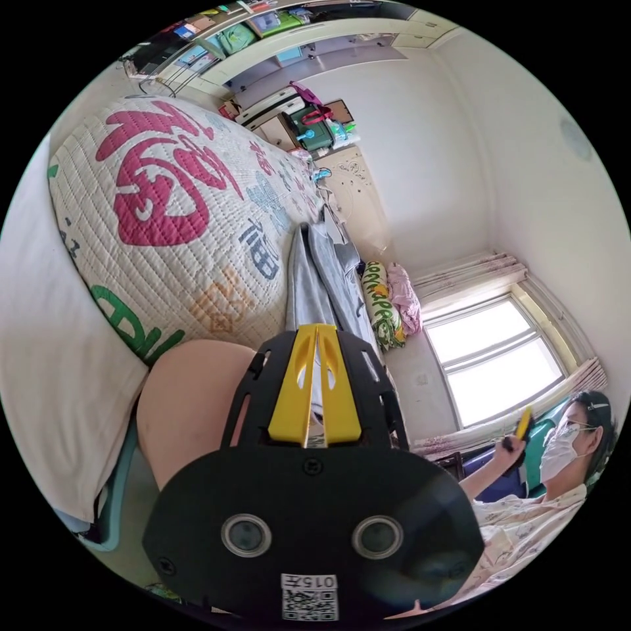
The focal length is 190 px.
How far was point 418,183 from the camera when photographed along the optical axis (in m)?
1.88

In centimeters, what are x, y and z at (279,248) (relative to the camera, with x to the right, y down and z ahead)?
(-7.1, -13.9, 32.7)

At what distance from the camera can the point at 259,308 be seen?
0.23m

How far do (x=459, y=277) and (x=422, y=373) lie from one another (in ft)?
5.19

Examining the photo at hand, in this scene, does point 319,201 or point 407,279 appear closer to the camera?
point 319,201

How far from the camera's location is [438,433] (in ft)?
4.19

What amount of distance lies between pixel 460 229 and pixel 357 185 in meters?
1.77

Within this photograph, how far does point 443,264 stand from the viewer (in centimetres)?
257.5

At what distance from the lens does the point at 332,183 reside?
1.92 meters

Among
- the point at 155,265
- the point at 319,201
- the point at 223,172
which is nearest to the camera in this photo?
the point at 155,265

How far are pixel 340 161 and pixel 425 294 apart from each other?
2.09 metres

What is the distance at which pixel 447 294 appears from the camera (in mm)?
2132

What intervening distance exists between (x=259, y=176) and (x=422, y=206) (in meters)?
2.72

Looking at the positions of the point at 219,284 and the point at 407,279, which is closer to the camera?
the point at 219,284

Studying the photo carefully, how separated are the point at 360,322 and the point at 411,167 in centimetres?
251.1

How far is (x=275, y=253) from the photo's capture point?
0.950 feet

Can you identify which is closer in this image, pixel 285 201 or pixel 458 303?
pixel 285 201

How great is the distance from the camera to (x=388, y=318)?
1.78 m

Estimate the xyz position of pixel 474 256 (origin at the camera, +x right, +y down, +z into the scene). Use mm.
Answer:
(2681, -1131, 2359)

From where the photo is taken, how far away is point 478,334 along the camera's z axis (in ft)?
6.18

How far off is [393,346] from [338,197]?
6.512 ft

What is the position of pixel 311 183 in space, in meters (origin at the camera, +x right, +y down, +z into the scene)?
(-0.043, -1.158, 1.297)

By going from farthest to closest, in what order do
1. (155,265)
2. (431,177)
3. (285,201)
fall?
(431,177) → (285,201) → (155,265)
